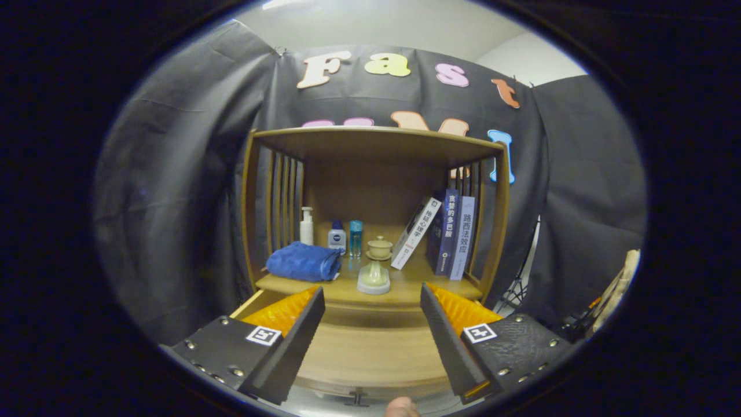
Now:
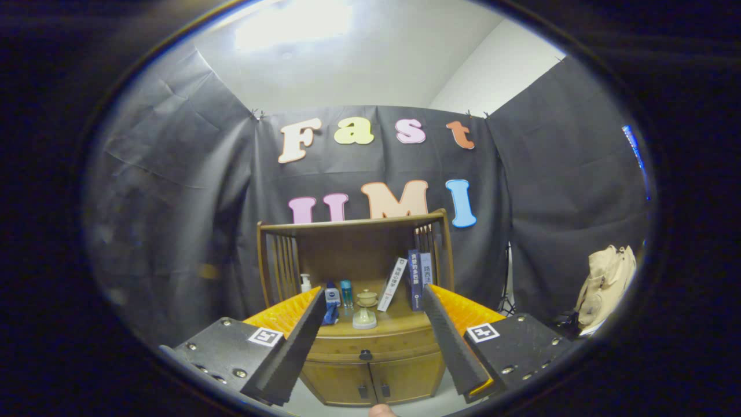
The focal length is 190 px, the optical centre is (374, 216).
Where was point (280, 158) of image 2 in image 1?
[299, 84]
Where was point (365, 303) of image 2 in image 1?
[376, 255]
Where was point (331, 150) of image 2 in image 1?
[359, 78]
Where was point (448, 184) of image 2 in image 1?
[490, 133]
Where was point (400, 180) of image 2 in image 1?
[437, 115]
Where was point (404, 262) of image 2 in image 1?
[437, 204]
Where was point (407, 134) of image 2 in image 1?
[449, 76]
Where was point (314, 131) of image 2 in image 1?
[341, 61]
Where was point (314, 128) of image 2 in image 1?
[342, 59]
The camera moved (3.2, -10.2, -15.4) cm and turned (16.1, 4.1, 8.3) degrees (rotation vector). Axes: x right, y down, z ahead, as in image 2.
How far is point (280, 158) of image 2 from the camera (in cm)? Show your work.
Same point in image 1: (299, 84)
Lens distortion: too large to triangulate
Depth ≈ 97.2 cm
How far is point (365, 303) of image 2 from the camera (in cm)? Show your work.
Same point in image 1: (376, 255)
Lens distortion: too large to triangulate
Depth ≈ 68.0 cm
